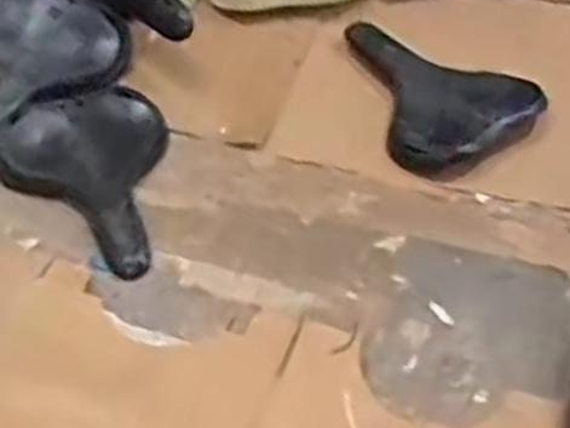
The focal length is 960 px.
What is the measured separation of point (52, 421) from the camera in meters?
0.75

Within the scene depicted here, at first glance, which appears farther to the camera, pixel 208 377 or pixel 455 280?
pixel 455 280

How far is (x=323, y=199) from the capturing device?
3.236ft

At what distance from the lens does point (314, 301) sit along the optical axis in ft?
2.88

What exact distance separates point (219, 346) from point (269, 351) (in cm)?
4.4

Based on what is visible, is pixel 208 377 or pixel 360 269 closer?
pixel 208 377

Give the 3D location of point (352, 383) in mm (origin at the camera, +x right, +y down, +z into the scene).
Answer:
(57, 142, 803)

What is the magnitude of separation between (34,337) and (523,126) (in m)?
0.57

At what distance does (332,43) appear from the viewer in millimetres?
1194

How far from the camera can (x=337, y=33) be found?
1.20 metres

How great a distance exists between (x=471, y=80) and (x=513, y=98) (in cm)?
6.0

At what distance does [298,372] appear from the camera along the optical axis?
0.81 meters

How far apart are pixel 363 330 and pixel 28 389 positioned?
0.29m

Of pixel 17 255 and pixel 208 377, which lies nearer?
pixel 208 377

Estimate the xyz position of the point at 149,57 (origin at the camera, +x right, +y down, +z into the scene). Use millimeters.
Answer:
(-164, -189, 1153)

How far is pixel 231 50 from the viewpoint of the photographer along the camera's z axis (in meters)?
1.19

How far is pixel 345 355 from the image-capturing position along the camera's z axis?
0.82 metres

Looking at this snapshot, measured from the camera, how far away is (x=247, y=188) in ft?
3.29

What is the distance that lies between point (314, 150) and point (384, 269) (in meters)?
0.27

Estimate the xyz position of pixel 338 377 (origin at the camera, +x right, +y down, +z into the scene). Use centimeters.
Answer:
(4.5, 13.8, 80.6)
